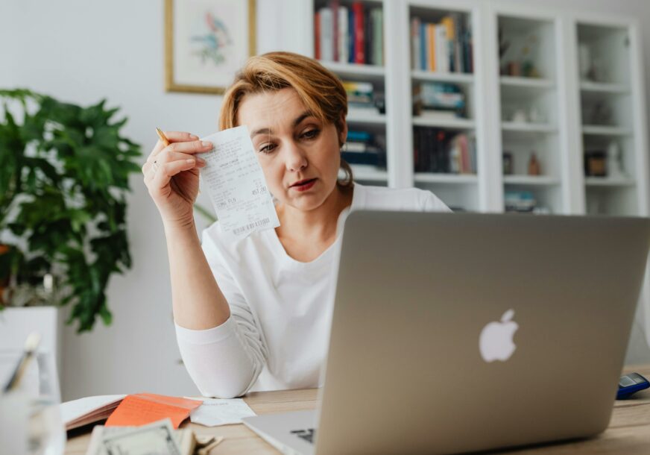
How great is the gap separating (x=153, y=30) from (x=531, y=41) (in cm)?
191

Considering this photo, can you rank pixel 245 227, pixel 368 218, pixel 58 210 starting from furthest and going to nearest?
pixel 58 210 > pixel 245 227 > pixel 368 218

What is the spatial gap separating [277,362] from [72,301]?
159 centimetres

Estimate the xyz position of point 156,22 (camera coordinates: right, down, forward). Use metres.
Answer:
(-0.79, -0.97, 2.81)

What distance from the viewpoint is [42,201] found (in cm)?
235

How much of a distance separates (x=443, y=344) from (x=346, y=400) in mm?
108

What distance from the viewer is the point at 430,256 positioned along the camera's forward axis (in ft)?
1.81

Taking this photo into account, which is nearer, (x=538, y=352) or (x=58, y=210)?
(x=538, y=352)

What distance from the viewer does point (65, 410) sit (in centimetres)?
83

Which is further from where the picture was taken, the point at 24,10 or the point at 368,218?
the point at 24,10

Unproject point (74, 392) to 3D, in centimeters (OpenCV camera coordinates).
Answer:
(-109, 72, 260)

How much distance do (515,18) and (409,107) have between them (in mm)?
774

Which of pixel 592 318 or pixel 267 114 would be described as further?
pixel 267 114

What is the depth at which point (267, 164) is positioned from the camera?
131cm

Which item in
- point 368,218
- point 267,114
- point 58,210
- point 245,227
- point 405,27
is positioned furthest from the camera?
point 405,27

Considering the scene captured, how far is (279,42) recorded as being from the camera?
114 inches

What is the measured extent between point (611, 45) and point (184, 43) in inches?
87.4

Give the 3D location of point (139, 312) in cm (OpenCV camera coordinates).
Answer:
(-84, 38, 271)

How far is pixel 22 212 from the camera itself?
2309 mm

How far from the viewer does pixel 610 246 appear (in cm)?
63

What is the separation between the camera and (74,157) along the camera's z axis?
7.69 ft

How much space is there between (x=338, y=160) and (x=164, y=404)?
0.72 m

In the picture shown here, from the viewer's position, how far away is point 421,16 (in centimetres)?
289
